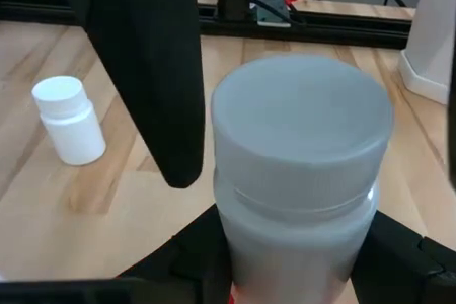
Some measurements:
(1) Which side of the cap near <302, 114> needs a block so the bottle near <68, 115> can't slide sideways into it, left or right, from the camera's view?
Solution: left
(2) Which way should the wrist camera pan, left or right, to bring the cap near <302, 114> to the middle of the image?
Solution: right
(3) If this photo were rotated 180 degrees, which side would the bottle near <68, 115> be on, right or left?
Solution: right
